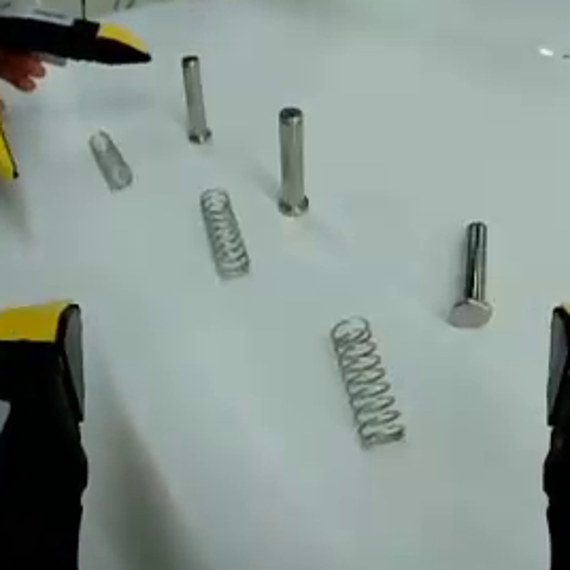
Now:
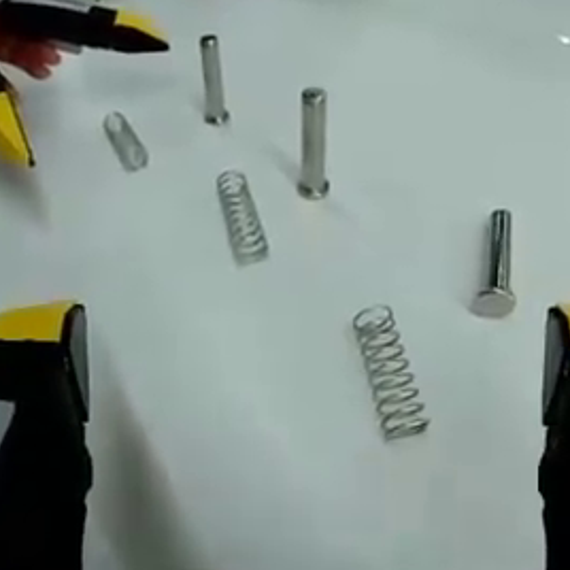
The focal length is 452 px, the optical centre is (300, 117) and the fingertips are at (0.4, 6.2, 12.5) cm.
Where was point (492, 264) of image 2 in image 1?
[468, 276]
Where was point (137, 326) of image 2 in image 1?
[128, 339]
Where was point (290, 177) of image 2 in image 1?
[271, 194]
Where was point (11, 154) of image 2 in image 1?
out of view
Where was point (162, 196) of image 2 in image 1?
[147, 213]
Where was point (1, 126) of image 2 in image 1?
out of view
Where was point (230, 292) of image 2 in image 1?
[215, 306]
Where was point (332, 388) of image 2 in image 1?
[315, 397]
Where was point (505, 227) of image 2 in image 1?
[481, 239]
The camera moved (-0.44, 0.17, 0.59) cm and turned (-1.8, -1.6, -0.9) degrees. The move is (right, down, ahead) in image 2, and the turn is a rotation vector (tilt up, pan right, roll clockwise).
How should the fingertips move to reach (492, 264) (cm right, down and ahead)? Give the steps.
Match in image 1: (468, 276)
Lens distortion: too large to triangulate
Depth: about 17.8 cm
Right of the camera: about 8.4 cm
Down from the camera: about 6.5 cm
From the fingertips = (right, down, depth) - fingertips = (8.4, 6.5, 17.8) - (0.4, 6.2, 12.5) = (8.0, 0.3, 5.3) cm
Between the fingers? no
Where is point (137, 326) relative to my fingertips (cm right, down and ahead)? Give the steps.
Match in image 1: (128, 339)
Lens distortion: too large to triangulate
Depth: about 16.3 cm
Right of the camera: about -6.7 cm
Down from the camera: about 8.6 cm
From the fingertips = (right, down, depth) - fingertips = (-6.7, 8.6, 16.3) - (0.4, 6.2, 12.5) = (-7.1, 2.4, 3.8) cm
Between the fingers? no
